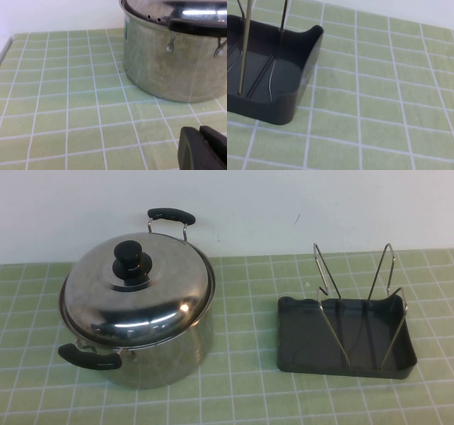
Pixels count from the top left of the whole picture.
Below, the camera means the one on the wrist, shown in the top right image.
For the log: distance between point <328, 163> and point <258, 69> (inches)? around 5.7 in
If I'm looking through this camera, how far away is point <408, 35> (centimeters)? around 55.0 cm
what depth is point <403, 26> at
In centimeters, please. around 57.2 cm
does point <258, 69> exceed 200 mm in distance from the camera yep
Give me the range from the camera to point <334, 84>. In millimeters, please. around 413 mm
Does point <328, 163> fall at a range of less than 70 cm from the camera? yep
